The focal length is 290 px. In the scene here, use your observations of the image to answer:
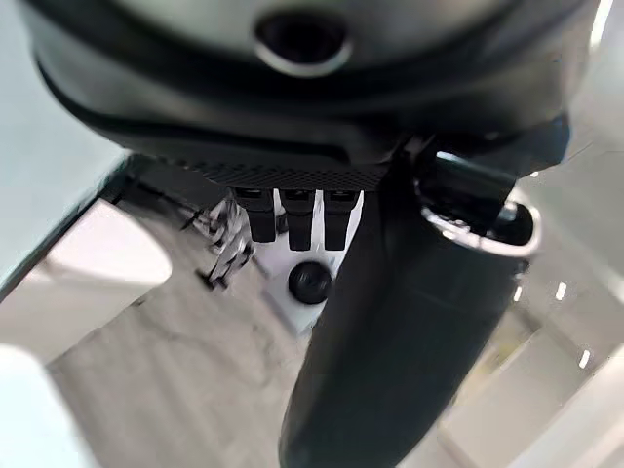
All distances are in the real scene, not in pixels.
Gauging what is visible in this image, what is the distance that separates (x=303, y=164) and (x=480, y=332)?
0.050m

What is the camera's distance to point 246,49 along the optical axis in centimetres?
4.1

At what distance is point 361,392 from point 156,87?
2.74 inches

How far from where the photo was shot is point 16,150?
0.154m

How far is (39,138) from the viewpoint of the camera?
15.8 cm

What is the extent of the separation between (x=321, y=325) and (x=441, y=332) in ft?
0.092

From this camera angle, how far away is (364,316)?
0.059m

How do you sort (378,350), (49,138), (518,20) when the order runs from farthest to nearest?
(49,138)
(378,350)
(518,20)

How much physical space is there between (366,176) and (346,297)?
0.094 ft

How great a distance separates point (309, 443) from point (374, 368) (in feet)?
0.103

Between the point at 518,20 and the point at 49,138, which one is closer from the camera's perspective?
the point at 518,20

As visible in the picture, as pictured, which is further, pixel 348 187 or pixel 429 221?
pixel 348 187

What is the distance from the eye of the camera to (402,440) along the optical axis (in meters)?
0.069

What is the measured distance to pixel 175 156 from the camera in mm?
61

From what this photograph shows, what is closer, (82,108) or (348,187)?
(82,108)

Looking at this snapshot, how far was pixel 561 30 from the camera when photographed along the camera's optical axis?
0.133 ft

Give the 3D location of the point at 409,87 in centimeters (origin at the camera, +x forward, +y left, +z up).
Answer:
(4.5, -1.3, 2.4)

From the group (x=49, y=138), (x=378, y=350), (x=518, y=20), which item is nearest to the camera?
(x=518, y=20)

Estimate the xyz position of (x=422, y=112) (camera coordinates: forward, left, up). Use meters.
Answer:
(0.050, -0.016, 0.022)

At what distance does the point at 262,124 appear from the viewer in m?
0.051

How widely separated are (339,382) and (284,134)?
2.12 inches

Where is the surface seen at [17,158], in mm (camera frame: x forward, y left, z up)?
(157, 166, 47)

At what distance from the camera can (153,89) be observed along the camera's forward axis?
0.151 ft
